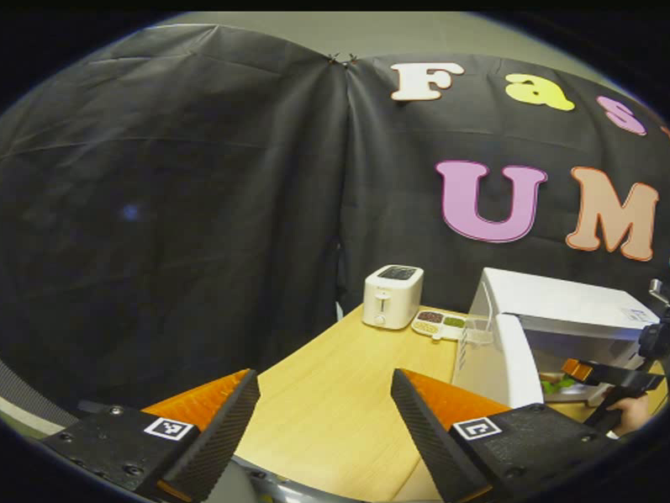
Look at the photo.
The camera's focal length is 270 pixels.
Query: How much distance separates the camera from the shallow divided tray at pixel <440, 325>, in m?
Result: about 0.685 m
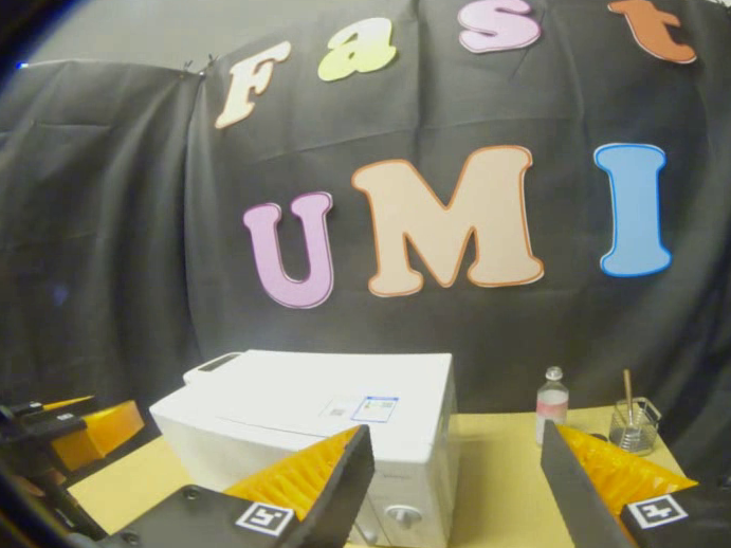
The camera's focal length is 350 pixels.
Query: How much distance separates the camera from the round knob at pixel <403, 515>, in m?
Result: about 0.283 m
